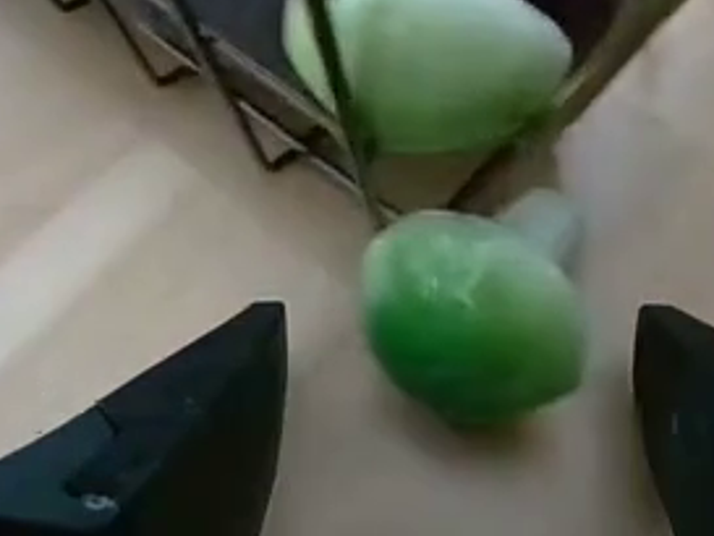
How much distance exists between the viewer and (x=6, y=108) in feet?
0.455

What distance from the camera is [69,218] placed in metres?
0.129

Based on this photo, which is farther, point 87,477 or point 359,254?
point 359,254

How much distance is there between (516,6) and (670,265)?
0.171 ft

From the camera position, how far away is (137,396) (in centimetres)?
8.1

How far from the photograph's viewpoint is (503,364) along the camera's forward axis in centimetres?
9.4

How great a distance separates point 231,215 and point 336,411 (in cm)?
3.4

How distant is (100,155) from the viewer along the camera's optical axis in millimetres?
133

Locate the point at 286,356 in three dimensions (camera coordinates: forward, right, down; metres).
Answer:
(0.113, -0.009, 0.011)

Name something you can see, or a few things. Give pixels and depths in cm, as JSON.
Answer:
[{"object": "green mushroom", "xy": [466, 309], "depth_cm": 9.3}, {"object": "pale mushroom", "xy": [430, 24], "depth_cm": 8.2}]

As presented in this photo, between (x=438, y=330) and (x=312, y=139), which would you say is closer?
(x=438, y=330)

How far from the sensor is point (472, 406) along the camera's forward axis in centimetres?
9.8

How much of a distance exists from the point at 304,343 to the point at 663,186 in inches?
2.28

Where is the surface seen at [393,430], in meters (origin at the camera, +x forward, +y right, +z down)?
(0.111, 0.005, 0.021)

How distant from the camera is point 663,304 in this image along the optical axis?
0.116 metres

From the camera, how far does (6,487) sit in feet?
0.211

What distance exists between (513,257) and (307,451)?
0.037 m

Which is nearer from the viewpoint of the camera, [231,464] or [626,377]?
[231,464]
